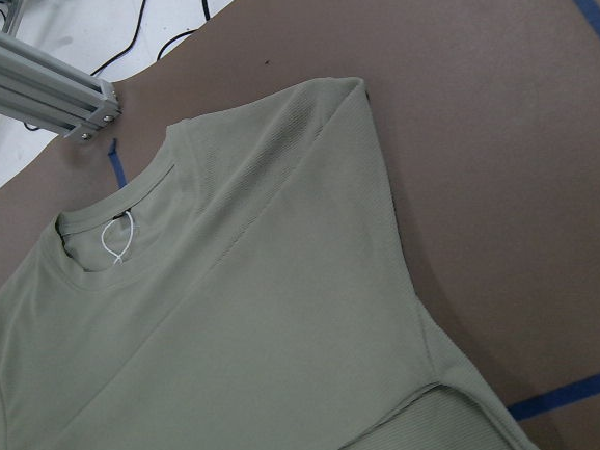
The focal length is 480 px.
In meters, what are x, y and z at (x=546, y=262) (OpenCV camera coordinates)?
(0.153, 0.023, 0.296)

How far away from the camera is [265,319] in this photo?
37.9 cm

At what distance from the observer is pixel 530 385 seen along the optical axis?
0.949 ft

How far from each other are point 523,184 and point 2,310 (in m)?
0.538

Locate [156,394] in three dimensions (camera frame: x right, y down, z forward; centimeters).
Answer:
(-12.4, 14.6, 41.6)

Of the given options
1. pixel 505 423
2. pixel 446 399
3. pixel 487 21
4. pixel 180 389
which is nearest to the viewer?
pixel 505 423

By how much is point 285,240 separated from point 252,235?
3.1 centimetres

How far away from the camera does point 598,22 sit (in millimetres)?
301

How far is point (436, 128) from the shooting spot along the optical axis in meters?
0.340

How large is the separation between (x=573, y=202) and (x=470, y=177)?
64 mm

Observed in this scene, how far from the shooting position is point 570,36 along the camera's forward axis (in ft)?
1.010

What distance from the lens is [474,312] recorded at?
310 mm

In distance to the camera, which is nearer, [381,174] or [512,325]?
[512,325]

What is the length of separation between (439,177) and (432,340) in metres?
0.111

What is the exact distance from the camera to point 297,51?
1.328ft

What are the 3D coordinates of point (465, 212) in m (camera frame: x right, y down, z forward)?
(0.112, -0.008, 0.322)

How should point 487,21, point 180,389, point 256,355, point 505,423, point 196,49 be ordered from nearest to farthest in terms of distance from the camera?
point 505,423 < point 487,21 < point 256,355 < point 180,389 < point 196,49

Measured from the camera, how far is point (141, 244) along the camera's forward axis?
0.453m

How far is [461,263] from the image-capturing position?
31.9 centimetres

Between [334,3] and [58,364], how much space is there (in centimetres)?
42.7

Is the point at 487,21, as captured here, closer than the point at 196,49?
Yes

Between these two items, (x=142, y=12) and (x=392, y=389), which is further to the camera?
(x=142, y=12)

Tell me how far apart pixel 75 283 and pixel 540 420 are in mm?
425
